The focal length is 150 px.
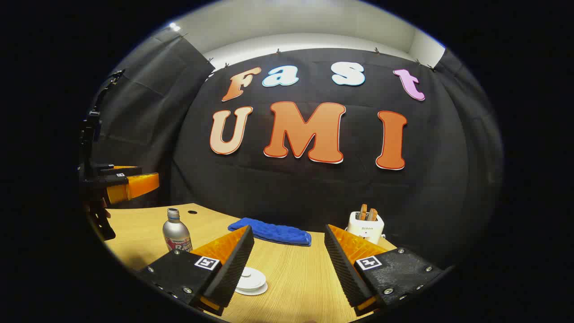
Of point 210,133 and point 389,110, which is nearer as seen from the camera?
point 389,110

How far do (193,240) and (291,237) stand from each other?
15.93 inches

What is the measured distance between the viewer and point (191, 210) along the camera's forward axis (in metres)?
0.68

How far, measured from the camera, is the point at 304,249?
0.47 metres

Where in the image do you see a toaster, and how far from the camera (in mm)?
(365,226), 355 mm

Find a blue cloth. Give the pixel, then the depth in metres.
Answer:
[273,233], 0.558 metres

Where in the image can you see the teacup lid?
(251,279)

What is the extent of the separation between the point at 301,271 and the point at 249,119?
2.787ft

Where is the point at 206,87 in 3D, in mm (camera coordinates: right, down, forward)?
(-804, -866, 1041)

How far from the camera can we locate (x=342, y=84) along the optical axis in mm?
626

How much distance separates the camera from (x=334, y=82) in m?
0.65

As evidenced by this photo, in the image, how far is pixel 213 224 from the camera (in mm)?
572

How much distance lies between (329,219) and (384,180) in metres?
0.32

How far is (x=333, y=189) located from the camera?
59.9cm

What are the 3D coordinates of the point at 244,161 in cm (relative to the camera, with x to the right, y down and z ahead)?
(-23.7, -2.5, 74.3)

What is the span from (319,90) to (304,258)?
2.866ft

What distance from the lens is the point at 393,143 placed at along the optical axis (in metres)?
0.49

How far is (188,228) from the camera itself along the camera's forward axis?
18.14 inches

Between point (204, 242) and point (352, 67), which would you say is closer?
point (204, 242)

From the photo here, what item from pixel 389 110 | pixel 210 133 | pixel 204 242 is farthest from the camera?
pixel 210 133
